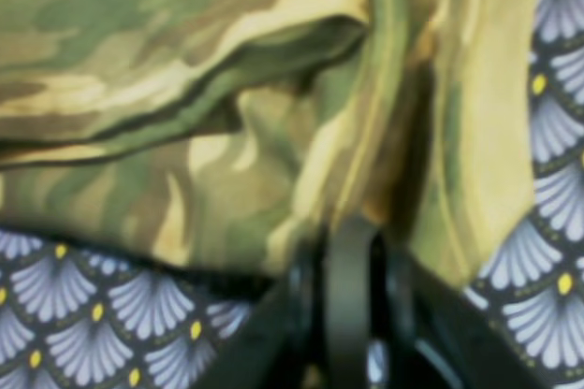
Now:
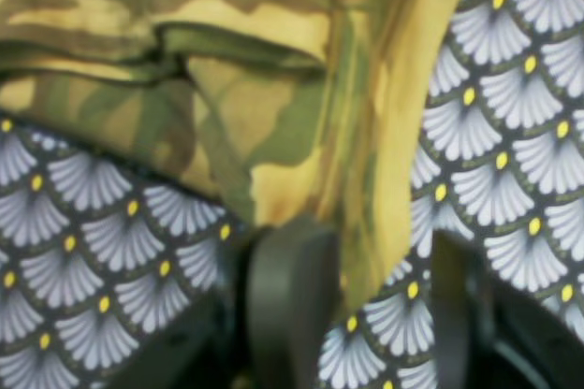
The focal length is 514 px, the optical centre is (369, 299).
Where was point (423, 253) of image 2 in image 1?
out of view
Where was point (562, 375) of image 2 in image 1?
on the gripper
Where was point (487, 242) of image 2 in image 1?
out of view
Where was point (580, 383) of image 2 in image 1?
on the gripper
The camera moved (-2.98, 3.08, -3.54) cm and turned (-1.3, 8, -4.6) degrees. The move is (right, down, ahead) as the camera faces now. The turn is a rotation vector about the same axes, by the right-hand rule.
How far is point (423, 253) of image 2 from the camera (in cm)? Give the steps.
In image 1: out of view, so can't triangulate
Depth by eye ≈ 20.1 cm
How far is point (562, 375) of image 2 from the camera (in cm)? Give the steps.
In image 1: it moves with the camera, so can't triangulate
Depth by eye ≈ 7.3 cm
